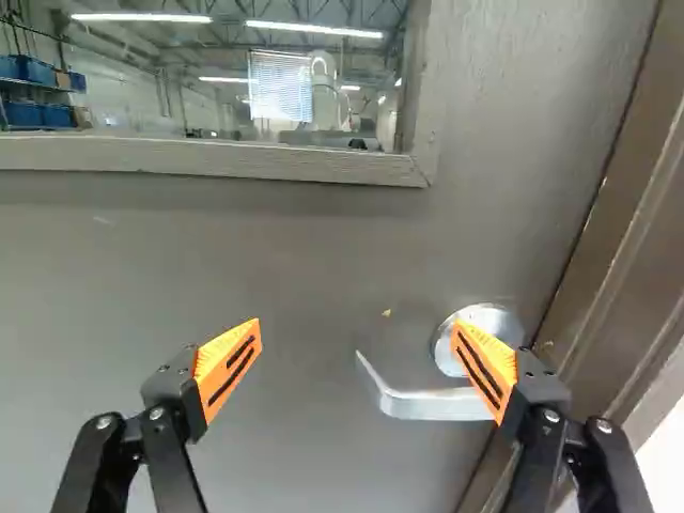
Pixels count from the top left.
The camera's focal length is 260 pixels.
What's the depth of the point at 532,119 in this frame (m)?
0.181 meters
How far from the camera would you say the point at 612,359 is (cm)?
18.8 centimeters
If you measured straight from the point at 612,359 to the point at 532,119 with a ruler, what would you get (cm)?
18.9 centimeters
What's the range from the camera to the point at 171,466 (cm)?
8.5 centimeters
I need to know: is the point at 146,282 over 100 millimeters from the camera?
Yes
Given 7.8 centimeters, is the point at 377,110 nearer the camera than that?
No
